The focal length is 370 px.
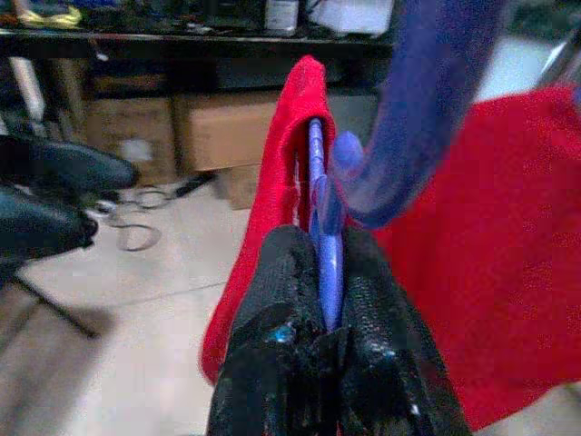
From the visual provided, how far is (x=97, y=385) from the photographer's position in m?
0.861

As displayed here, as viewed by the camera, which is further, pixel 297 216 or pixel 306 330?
pixel 297 216

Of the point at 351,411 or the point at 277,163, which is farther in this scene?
the point at 277,163

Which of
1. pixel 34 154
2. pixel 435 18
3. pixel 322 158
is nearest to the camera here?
pixel 435 18

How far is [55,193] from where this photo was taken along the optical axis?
213 millimetres

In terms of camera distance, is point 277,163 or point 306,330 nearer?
point 306,330

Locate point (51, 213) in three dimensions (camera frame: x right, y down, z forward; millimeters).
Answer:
(-94, 0, 141)

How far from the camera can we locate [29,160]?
0.202 metres

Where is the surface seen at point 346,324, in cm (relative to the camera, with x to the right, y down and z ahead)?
(0.9, 1.9, 6.2)

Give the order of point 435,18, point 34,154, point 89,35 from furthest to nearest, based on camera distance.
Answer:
point 89,35, point 34,154, point 435,18

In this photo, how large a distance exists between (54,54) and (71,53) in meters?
0.041

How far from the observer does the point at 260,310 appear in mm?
62

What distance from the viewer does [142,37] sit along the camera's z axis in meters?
0.992

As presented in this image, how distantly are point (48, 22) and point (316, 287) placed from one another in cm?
121.7

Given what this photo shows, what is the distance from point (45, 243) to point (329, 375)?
133mm

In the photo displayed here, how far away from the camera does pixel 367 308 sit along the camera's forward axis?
6.2 cm

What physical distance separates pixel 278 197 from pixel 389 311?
0.064m

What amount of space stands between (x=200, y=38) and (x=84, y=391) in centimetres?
96.8

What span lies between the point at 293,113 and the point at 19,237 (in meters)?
0.114

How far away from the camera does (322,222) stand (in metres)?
0.072

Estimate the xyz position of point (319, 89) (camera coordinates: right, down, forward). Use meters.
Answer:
(0.010, -0.047, 0.139)

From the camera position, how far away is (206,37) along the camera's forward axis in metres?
1.054

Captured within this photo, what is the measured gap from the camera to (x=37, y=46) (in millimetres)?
919
